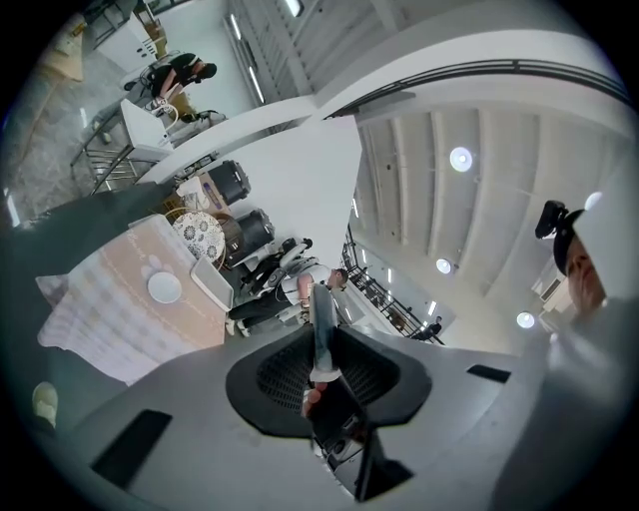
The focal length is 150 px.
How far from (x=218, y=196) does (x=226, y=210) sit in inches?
8.06

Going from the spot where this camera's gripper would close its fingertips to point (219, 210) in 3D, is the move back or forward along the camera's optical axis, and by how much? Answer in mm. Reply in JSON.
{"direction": "forward", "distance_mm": 1550}

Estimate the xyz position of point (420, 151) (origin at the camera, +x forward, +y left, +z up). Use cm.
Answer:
(381.2, -319.5, 333.1)

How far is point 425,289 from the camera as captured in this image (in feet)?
16.77

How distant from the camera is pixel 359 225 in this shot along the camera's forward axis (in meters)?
8.13

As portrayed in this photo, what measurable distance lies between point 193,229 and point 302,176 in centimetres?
237.9

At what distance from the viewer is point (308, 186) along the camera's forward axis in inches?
114.16

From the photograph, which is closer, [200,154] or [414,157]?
[200,154]

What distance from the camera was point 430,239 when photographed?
5205mm

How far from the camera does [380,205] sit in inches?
259.54

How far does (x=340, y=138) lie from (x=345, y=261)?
4.93m

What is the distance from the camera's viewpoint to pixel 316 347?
0.09 metres

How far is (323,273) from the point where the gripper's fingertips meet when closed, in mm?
1510

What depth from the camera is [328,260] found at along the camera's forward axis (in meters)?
4.11

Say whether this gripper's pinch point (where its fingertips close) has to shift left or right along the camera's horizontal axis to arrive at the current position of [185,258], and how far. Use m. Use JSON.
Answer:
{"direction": "left", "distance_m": 0.687}

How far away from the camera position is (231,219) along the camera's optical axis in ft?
5.86

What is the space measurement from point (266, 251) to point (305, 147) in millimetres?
2119

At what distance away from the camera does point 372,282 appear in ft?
21.19

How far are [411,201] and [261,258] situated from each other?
224.25 inches

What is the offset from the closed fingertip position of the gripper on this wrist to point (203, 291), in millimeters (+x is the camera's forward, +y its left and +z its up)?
(518, 600, -137)

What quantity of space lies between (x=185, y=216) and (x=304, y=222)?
2539mm

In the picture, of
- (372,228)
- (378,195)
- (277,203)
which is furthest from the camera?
(372,228)

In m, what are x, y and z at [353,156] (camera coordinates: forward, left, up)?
(2.971, -0.706, 2.169)

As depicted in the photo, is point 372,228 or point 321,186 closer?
point 321,186

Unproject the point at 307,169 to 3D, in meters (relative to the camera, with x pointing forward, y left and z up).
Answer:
(2.721, 0.293, 1.661)

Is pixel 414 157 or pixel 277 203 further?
pixel 414 157

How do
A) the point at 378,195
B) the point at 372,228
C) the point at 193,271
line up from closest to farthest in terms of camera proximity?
the point at 193,271
the point at 378,195
the point at 372,228
